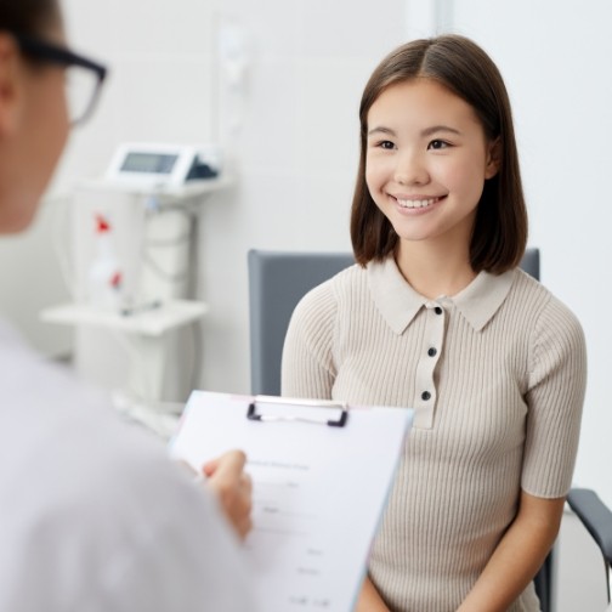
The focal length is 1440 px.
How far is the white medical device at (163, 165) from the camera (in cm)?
326.8
